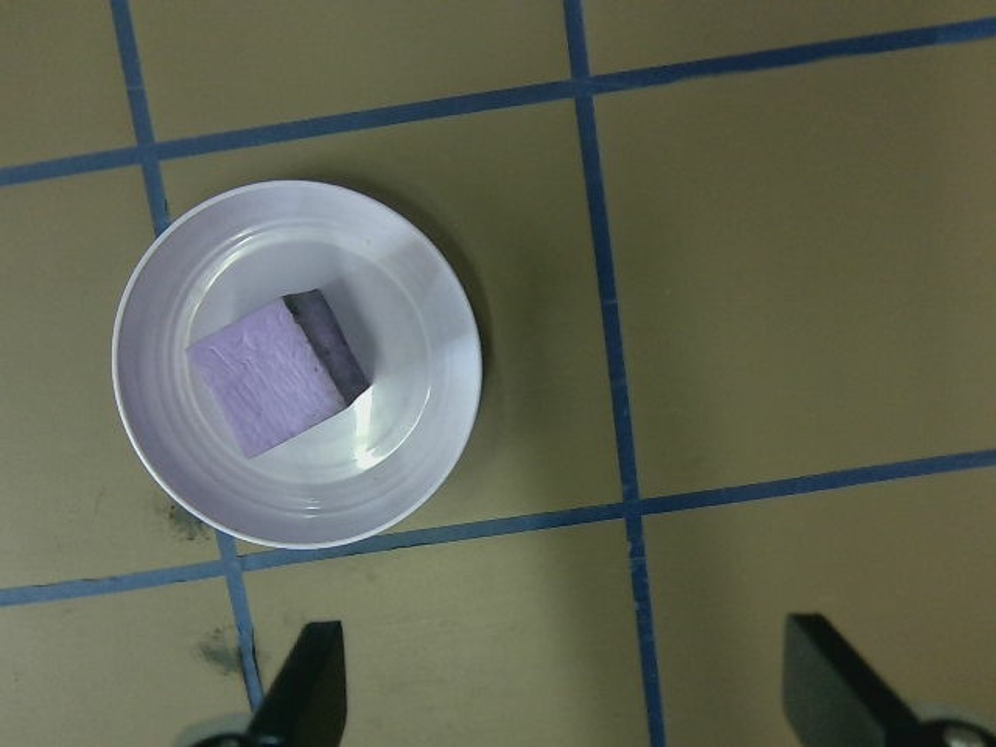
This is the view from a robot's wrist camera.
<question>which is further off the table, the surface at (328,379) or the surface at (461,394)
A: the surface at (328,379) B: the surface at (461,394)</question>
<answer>A</answer>
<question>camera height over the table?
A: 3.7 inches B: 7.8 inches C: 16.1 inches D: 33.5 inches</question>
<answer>C</answer>
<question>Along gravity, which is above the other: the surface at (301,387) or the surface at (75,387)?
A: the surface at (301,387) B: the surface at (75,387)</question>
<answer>A</answer>
